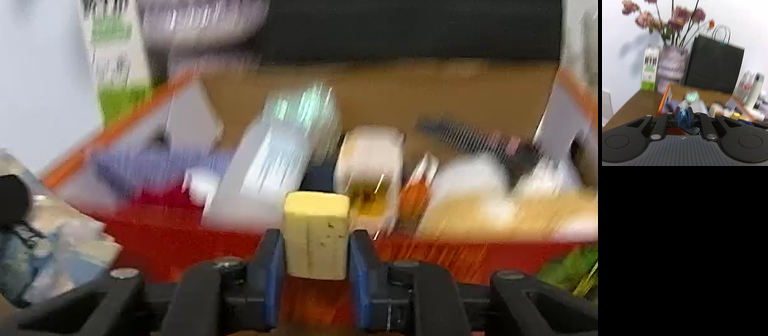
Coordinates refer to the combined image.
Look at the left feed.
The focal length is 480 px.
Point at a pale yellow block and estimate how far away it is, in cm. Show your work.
Position in the image: (316, 231)
Edge pixels: (312, 279), (319, 192)
Size in the image = √((319 − 312)² + (279 − 192)²) = 87 px
Real size ≈ 2.4 cm
Depth = focal length × real size / size in the image = 480 × 2.4 / 87 = 13.2 cm
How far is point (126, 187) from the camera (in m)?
0.28
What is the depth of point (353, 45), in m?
0.41
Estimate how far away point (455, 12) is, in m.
0.38
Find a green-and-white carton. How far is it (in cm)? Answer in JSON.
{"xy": [111, 38], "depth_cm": 48.2}
